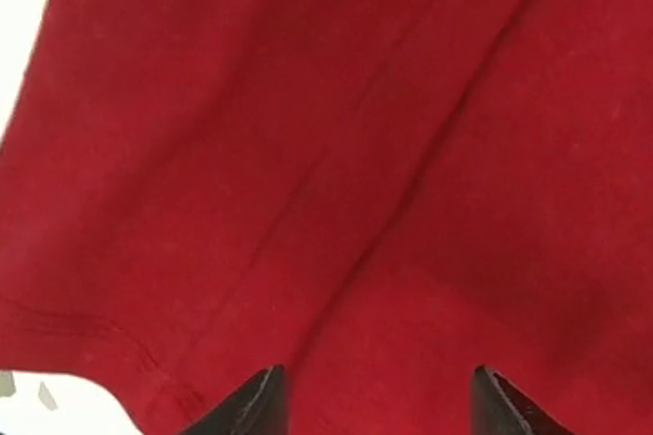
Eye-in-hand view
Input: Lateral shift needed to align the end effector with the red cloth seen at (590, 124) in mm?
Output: 51 millimeters right
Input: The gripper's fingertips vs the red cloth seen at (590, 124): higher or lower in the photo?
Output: lower
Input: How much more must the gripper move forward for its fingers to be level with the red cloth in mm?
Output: 62 millimeters
